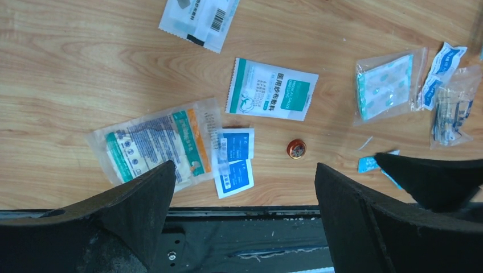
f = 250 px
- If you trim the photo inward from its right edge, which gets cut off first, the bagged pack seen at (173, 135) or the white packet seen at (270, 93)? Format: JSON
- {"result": "the white packet"}
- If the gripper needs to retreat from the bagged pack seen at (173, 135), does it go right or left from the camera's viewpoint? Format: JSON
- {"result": "right"}
